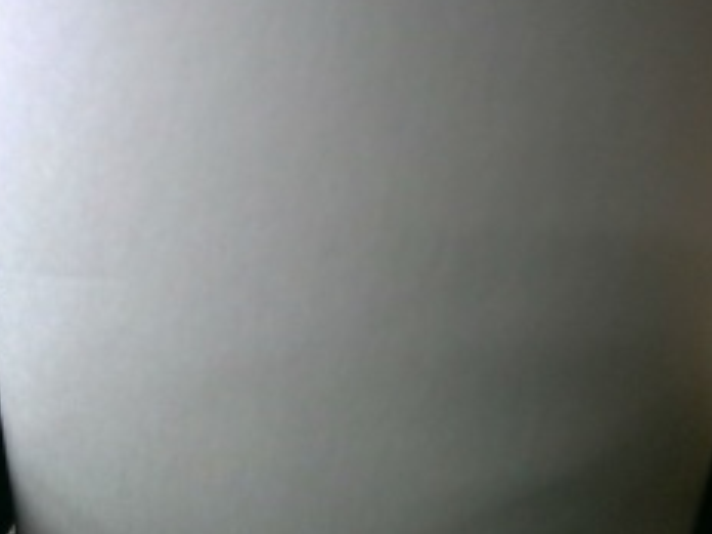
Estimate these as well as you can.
Input: I need the actual distance from the point at (526,455) to the point at (345,38), not the on-screen one. Use millimetres.
Output: 36mm
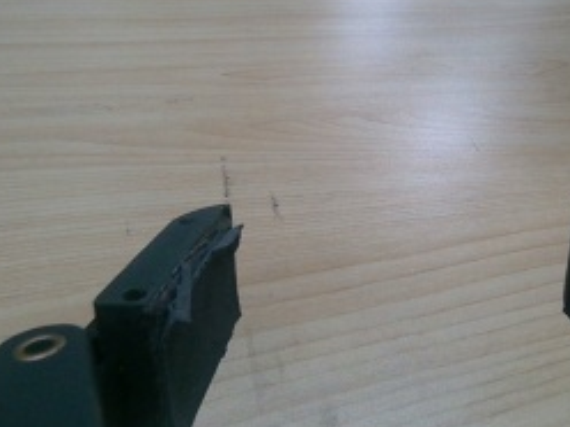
Input: I need the actual distance from the point at (428,35) to the point at (396,111), not the on-screen one. Use millimetres.
Output: 115mm
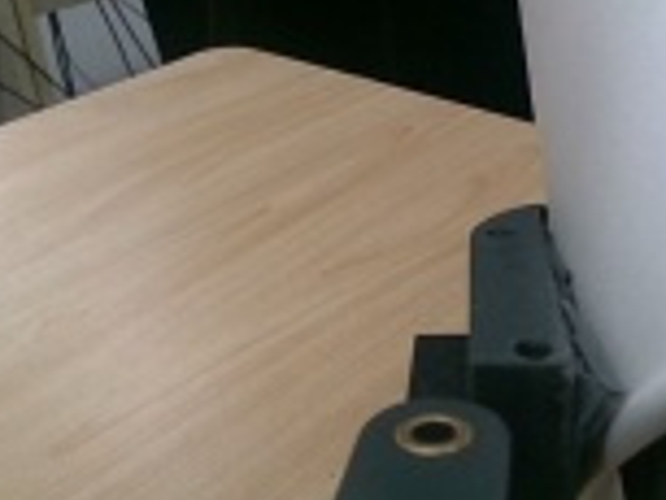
Input: I need the actual distance from the point at (132,241) to the point at (84,28), not the on-screen one. Use millimetres.
Output: 1504mm
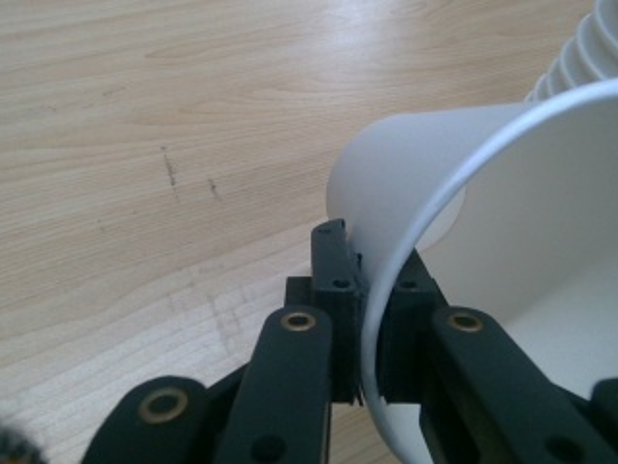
Input: I need the actual distance from the point at (138,55) to the point at (485,182), not the on-screen one. Use millimetres.
Output: 246mm
